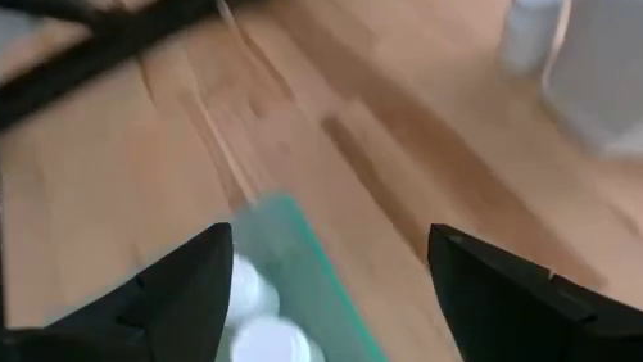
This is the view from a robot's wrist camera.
Does pixel column 308, row 143 sit beyond the 20 cm mark from the camera? Reply YES or NO. YES
Pick the farther one: pixel column 256, row 329 or pixel column 320, row 84. pixel column 320, row 84
What's the camera's distance to pixel column 454, row 180? 32.6 cm
